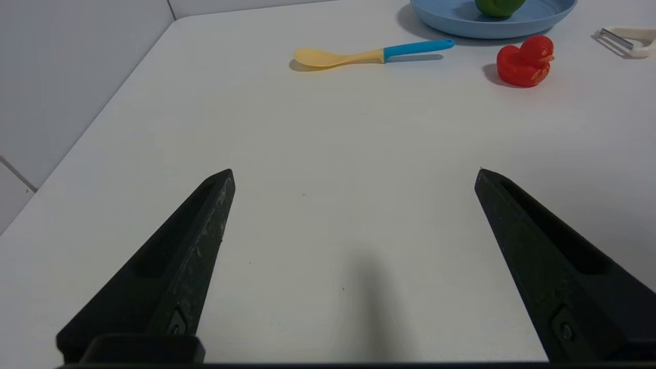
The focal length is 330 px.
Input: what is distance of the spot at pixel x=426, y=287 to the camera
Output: Around 0.185m.
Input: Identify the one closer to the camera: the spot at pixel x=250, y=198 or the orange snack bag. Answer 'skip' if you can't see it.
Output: skip
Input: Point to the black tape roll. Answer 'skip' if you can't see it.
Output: skip
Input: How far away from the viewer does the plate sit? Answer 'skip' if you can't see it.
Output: I'd estimate 0.383m.
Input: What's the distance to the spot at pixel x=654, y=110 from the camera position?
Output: Its depth is about 0.274m.
